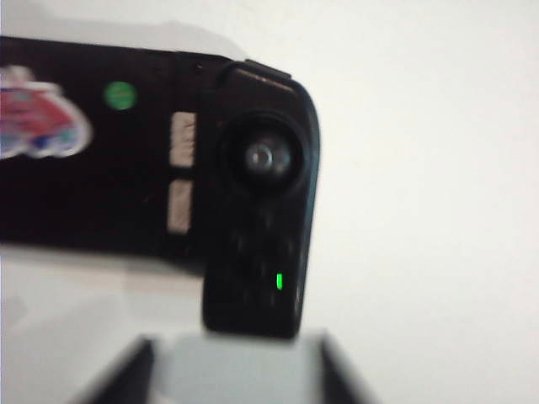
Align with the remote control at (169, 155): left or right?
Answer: Left
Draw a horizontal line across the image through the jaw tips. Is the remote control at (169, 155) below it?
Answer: No
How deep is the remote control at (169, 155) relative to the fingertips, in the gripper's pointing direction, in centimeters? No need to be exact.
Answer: 6 centimeters
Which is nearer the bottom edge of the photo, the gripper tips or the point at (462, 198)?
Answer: The gripper tips
